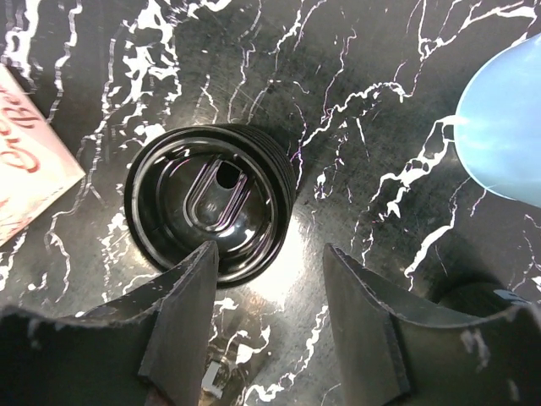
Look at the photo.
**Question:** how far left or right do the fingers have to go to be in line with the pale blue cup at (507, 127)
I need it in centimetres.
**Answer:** 12.1 to the right

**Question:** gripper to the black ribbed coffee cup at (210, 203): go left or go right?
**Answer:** left

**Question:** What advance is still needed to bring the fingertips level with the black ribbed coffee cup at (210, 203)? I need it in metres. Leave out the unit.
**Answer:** 0.042

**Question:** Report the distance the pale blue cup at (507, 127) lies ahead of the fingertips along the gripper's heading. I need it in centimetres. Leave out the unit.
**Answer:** 5.6

